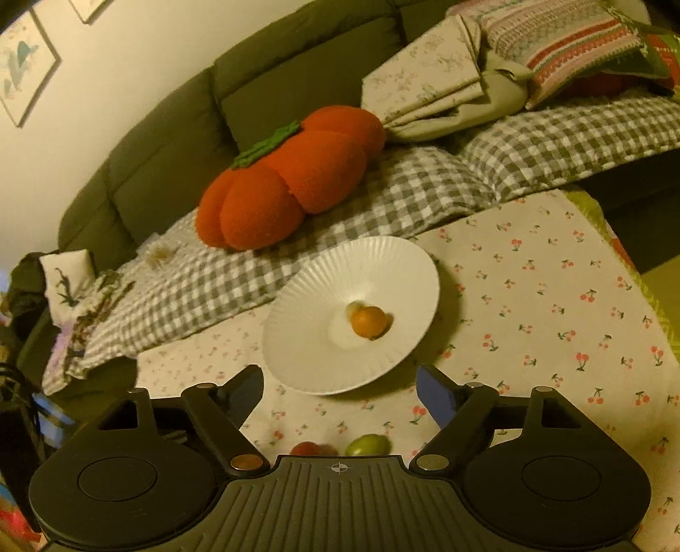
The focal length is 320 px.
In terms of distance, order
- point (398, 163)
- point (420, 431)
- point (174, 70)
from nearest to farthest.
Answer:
point (420, 431)
point (398, 163)
point (174, 70)

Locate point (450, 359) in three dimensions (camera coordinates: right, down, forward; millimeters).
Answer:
(102, 61, 281)

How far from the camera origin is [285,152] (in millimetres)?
429

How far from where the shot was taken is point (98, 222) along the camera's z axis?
1001 millimetres

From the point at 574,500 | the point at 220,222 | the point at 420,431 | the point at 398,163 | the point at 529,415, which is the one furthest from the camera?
the point at 398,163

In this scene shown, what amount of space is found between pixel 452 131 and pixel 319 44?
499 mm

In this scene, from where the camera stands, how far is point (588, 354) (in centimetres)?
20.8

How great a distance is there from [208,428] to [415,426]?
0.225 metres

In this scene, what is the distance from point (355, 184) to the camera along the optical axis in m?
0.431

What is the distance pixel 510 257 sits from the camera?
317 mm

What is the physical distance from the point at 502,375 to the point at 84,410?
4.932 ft

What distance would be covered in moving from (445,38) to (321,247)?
0.469 meters

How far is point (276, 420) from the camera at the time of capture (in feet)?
1.078

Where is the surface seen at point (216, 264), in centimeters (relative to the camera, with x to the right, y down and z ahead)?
(-21.8, -5.2, 52.3)

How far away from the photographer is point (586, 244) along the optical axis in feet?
0.855

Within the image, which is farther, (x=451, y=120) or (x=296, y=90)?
(x=296, y=90)

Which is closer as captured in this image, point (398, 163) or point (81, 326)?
point (398, 163)

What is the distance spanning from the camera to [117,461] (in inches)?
1.86

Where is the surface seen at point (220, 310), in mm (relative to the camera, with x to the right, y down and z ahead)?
(-200, 27, 498)

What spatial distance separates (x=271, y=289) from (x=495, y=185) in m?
0.357

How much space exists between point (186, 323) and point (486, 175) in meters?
0.556

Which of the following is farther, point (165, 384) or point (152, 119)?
point (152, 119)

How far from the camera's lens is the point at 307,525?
41mm
